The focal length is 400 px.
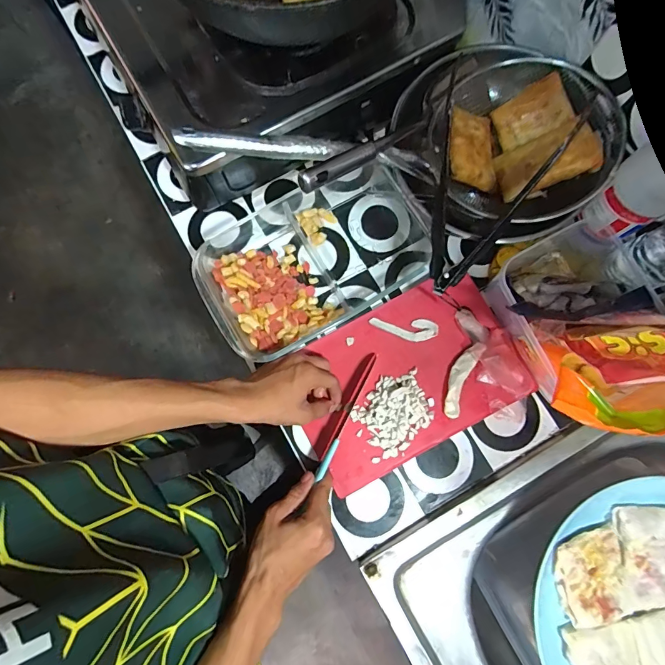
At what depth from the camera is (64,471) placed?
0.964 feet

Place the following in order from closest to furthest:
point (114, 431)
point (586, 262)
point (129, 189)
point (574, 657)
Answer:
1. point (114, 431)
2. point (574, 657)
3. point (586, 262)
4. point (129, 189)

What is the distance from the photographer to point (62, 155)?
5.065ft

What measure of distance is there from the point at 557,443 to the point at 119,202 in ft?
5.152

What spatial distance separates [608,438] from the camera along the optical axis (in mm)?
482

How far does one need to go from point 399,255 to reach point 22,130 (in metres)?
1.783

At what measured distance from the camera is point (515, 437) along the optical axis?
0.494 meters

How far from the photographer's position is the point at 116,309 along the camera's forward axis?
1.404 metres

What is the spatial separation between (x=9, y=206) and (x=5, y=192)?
6.3 centimetres

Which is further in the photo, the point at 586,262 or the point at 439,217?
the point at 586,262

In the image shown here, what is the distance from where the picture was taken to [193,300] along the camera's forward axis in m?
1.373

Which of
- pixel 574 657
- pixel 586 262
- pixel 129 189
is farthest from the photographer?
pixel 129 189

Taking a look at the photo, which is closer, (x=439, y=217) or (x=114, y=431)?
(x=114, y=431)

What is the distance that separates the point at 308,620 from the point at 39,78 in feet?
7.228

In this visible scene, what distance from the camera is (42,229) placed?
1461 mm

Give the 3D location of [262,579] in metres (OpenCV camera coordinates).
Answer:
(-0.066, 0.230, 0.375)

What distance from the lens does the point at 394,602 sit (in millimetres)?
450

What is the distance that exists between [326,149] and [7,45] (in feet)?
6.863

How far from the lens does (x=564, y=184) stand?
0.472m

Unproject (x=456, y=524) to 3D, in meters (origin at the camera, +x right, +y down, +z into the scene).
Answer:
(0.143, 0.221, 0.464)

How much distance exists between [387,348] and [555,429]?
0.742ft

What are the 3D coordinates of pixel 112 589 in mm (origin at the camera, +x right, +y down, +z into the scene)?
(-134, 157, 244)
